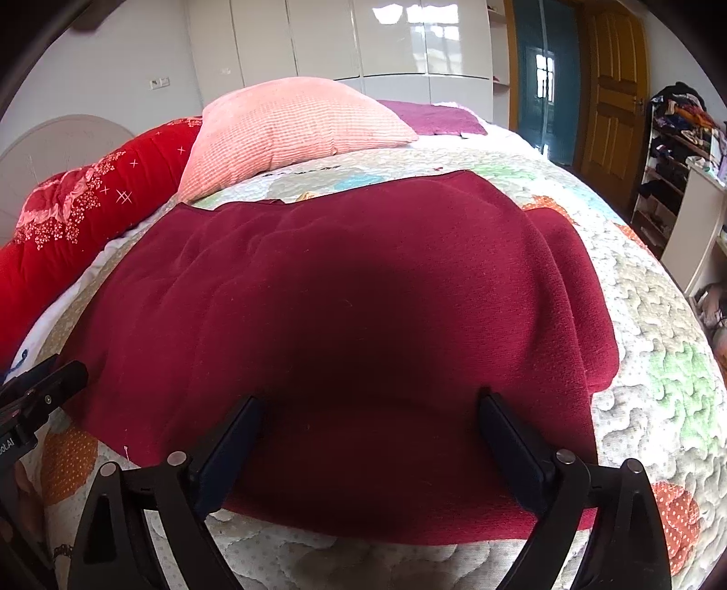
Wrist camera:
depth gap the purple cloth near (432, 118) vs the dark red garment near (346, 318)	40.9 centimetres
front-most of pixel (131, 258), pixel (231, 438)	pixel (231, 438)
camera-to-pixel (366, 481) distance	8.8 centimetres
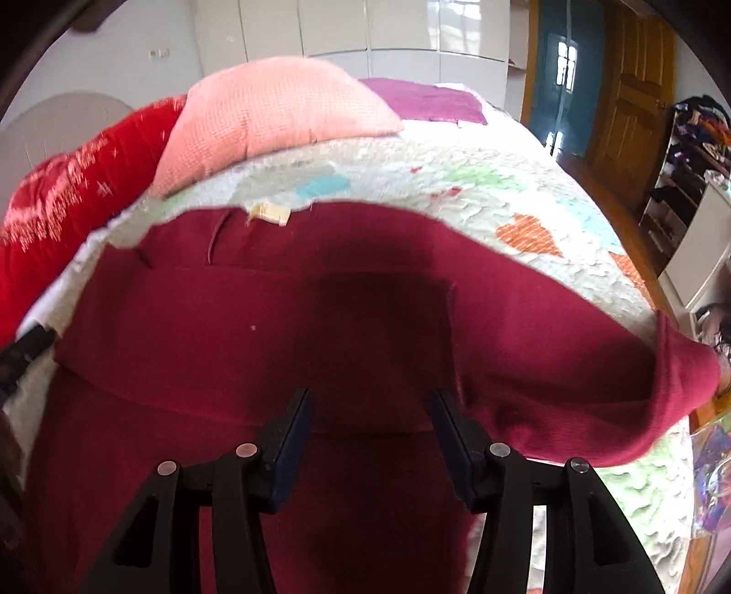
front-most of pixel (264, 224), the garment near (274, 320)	the garment near (274, 320)
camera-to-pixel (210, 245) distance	22.5 centimetres
